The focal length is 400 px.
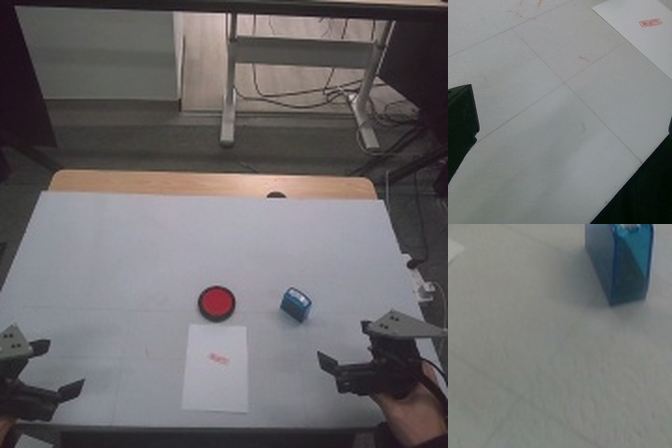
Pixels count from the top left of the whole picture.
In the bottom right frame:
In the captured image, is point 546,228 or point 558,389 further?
point 546,228

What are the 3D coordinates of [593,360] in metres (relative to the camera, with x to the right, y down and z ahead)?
(0.017, 0.012, 0.210)

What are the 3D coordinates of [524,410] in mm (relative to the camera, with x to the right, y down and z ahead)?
(-17, 36, 198)

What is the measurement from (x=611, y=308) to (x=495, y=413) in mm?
85

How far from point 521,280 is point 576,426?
9.4 centimetres

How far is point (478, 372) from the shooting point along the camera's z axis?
0.21 metres

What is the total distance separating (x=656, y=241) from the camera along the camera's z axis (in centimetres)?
24.9

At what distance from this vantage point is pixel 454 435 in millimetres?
193

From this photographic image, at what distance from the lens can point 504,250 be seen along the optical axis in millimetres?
252

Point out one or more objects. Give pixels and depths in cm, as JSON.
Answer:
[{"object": "blue stamp", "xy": [617, 239], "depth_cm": 18.3}]

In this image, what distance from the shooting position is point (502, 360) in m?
0.21

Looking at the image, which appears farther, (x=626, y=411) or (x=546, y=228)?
(x=546, y=228)

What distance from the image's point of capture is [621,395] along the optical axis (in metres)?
0.20

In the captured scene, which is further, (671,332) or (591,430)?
(671,332)

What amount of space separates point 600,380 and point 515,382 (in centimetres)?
4.3

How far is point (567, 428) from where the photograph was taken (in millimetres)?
192

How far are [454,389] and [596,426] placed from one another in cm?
7.4

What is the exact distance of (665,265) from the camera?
23.9cm
